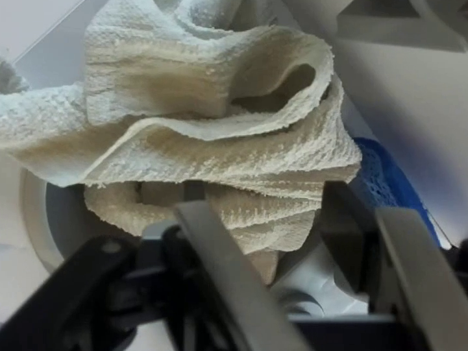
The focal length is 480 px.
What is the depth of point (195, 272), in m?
0.10
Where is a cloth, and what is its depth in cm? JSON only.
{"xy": [205, 101], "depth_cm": 22.7}
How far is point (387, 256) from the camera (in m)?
0.12
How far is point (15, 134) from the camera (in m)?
0.22
